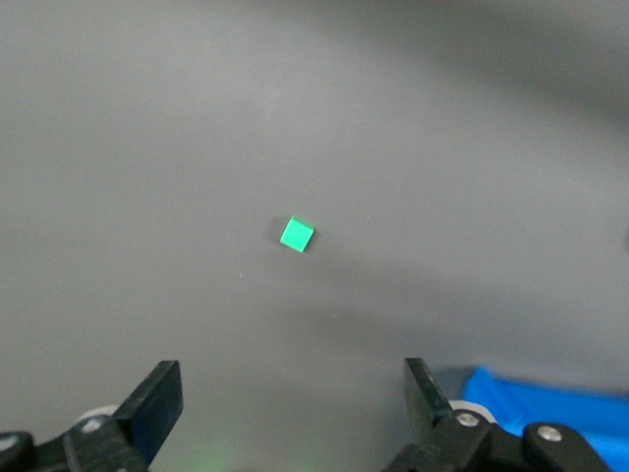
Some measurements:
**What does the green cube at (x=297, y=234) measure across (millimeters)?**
39

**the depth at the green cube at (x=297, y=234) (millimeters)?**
567

